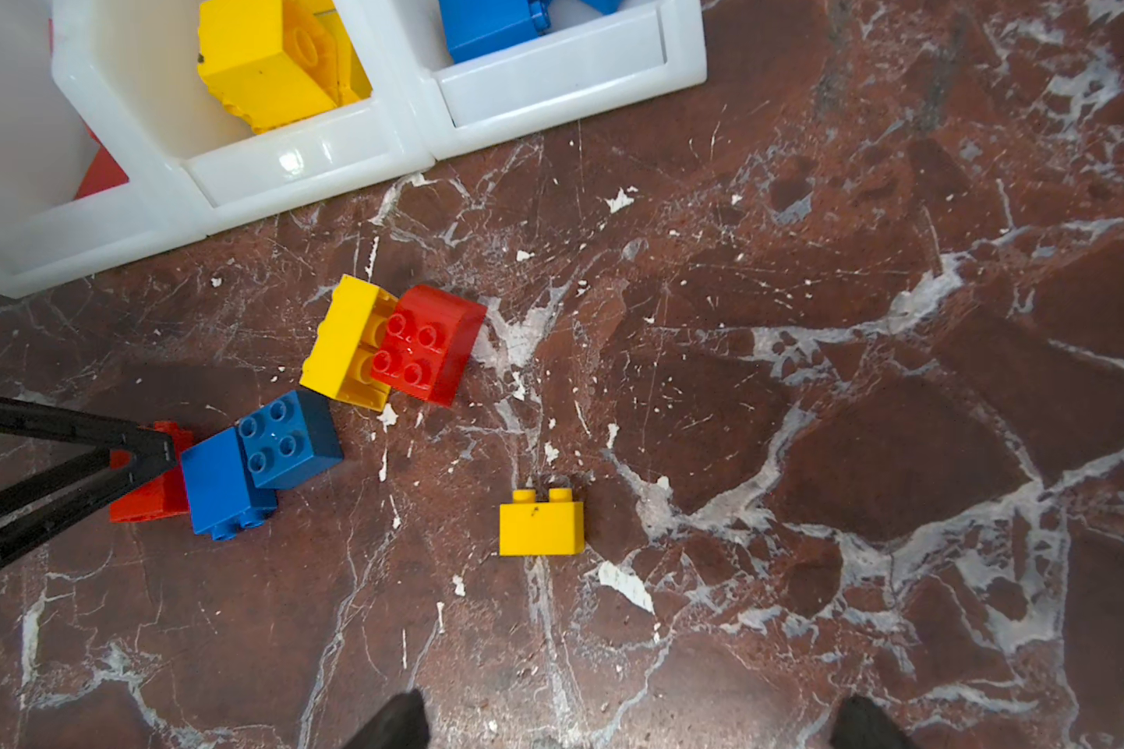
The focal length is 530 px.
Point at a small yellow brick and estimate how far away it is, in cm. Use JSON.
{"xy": [541, 518], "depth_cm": 21.1}
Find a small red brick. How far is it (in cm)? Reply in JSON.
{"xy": [153, 499], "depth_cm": 24.7}
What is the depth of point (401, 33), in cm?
19.8
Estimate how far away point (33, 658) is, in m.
0.270
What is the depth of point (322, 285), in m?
0.266
